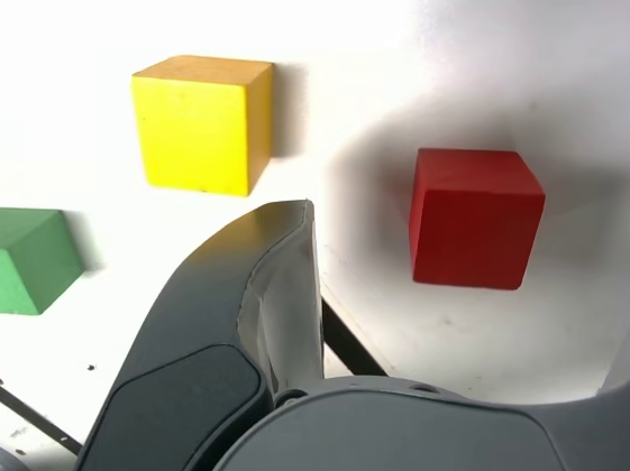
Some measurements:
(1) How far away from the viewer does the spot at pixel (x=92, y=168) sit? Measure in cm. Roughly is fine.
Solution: Roughly 21 cm
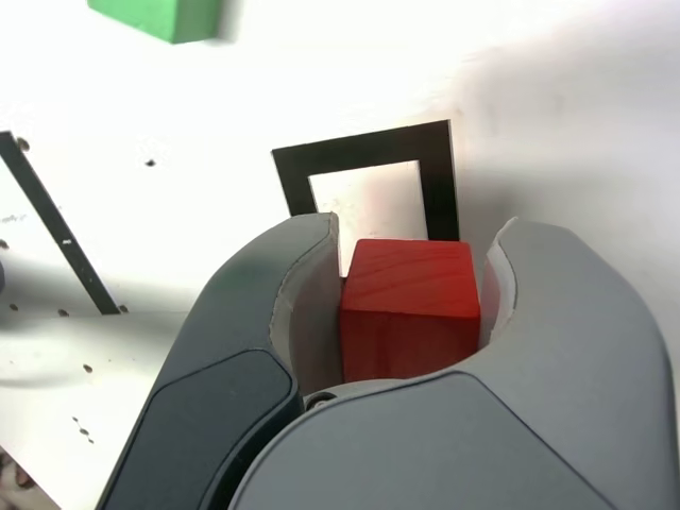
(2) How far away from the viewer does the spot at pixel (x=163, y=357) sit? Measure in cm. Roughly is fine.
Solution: Roughly 35 cm
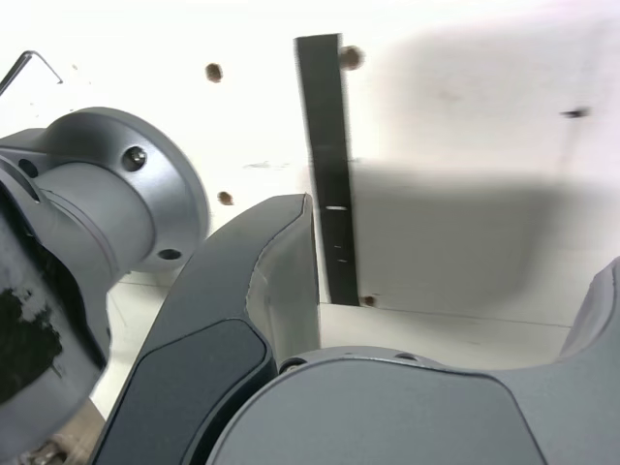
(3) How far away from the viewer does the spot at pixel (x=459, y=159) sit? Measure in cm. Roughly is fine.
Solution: Roughly 17 cm
